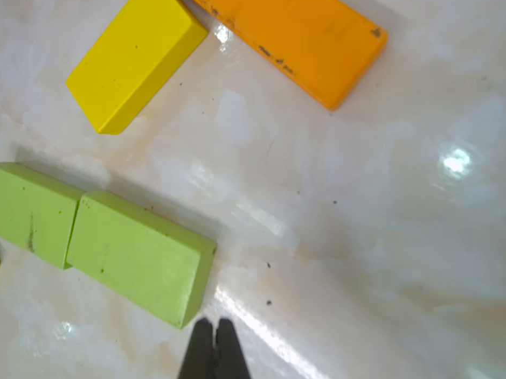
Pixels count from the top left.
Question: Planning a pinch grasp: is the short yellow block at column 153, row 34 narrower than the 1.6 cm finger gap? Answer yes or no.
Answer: no

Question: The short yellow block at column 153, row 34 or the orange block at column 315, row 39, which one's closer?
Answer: the orange block

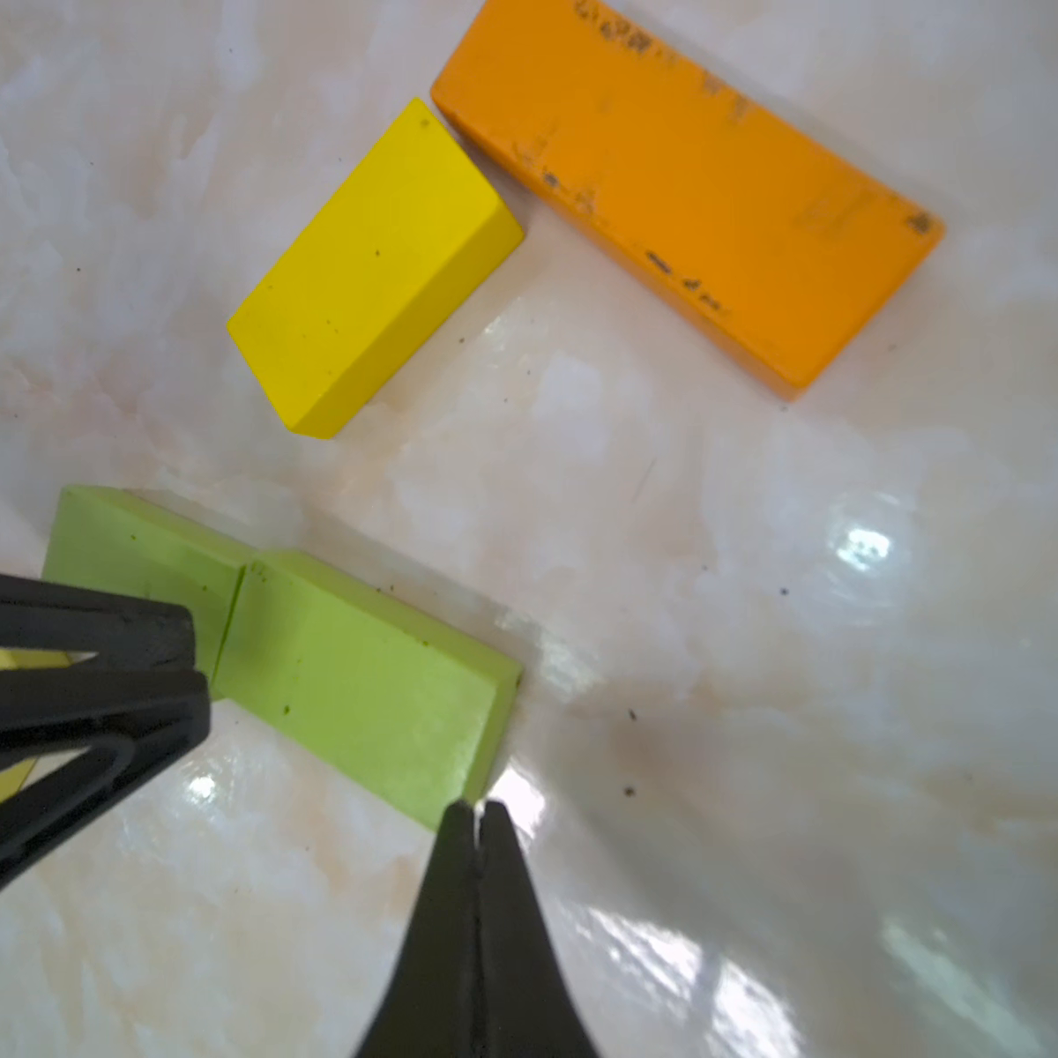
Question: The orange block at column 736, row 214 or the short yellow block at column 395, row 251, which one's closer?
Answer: the orange block

